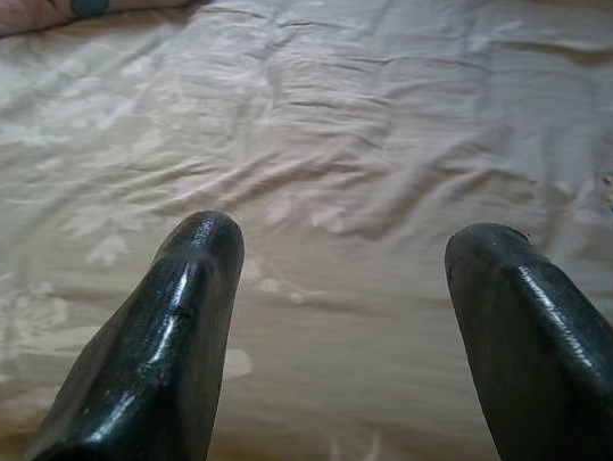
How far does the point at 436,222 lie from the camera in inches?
15.81

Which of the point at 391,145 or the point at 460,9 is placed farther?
the point at 460,9

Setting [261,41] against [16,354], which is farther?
[261,41]

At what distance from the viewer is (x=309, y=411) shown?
290 millimetres

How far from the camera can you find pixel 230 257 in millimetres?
95

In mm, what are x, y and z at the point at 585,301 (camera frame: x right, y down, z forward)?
(41, 10, 67)

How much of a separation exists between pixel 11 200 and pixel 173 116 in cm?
17.2

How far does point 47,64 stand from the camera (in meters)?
0.522

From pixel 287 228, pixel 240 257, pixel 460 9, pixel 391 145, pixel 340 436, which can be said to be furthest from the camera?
pixel 460 9

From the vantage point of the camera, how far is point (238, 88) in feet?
1.731

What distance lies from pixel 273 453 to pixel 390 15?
64.6 cm

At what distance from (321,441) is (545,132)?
0.422 meters

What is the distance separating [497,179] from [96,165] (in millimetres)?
383

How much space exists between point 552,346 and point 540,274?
13 mm

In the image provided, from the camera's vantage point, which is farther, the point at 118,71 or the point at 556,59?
the point at 556,59

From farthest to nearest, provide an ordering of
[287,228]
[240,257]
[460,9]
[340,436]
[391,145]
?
[460,9], [391,145], [287,228], [340,436], [240,257]

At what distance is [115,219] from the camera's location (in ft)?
1.243

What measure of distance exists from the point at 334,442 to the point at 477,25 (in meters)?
0.659

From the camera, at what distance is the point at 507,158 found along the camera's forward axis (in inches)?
18.50

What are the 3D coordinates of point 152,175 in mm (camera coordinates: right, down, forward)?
(-140, -50, 417)

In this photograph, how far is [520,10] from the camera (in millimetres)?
746

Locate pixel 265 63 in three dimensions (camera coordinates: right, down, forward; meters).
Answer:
(-0.053, -0.212, 0.574)

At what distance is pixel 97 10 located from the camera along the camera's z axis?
0.603 m
